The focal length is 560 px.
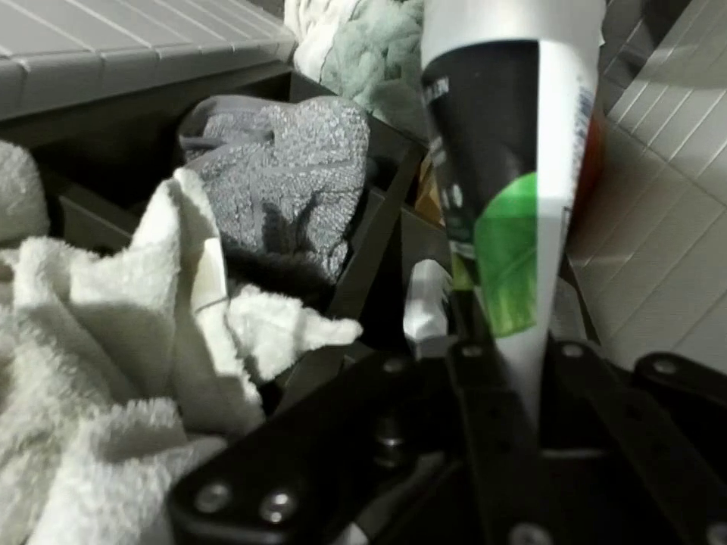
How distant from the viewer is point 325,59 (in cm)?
80.5

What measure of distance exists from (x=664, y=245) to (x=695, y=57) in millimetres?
316

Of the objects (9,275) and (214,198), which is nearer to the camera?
(9,275)

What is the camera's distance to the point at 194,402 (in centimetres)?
27.9

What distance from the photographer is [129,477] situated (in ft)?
0.554

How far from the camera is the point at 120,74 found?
42.7 cm

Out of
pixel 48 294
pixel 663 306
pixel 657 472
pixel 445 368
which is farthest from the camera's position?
pixel 663 306

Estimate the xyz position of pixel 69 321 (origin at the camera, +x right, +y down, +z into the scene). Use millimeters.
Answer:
(-127, 21, 247)

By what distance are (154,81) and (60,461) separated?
1.264 ft

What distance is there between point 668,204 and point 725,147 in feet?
0.228

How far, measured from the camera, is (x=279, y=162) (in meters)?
0.451

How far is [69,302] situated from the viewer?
0.841 feet

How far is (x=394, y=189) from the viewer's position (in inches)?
22.45

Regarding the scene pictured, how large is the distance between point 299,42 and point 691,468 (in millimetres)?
846

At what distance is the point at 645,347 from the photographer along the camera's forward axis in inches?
17.28

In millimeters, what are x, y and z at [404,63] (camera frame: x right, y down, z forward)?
(57, -293, 774)

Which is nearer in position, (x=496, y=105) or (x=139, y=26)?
(x=496, y=105)

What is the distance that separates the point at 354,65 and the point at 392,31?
71 mm

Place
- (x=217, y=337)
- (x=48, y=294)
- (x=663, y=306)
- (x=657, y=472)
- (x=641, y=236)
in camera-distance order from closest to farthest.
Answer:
(x=657, y=472) < (x=48, y=294) < (x=217, y=337) < (x=663, y=306) < (x=641, y=236)

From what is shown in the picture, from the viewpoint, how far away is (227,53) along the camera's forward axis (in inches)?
23.56

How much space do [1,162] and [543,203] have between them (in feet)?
0.820

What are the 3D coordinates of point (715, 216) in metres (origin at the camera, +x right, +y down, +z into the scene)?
(0.289, -0.046, 0.442)

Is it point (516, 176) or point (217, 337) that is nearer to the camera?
point (516, 176)
